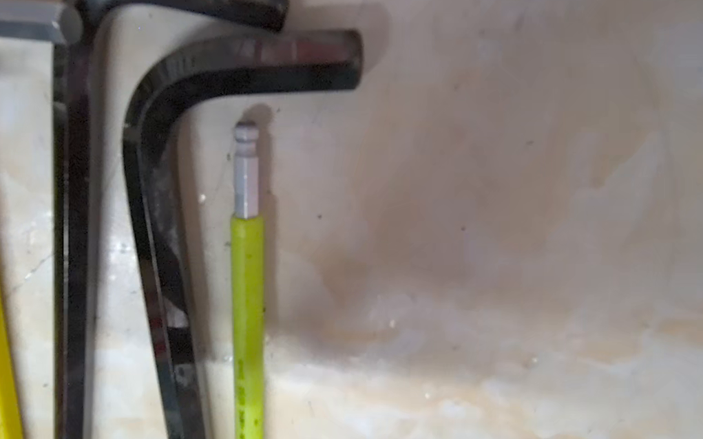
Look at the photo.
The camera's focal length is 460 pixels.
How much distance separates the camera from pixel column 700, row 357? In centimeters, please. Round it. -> 13 centimeters
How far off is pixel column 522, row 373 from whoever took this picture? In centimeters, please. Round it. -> 13 centimeters
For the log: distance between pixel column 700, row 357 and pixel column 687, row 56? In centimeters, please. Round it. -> 7 centimeters
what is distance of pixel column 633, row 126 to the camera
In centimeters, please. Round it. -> 11 centimeters
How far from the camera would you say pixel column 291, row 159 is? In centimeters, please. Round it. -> 10 centimeters
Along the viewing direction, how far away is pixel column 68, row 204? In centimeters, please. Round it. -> 9 centimeters
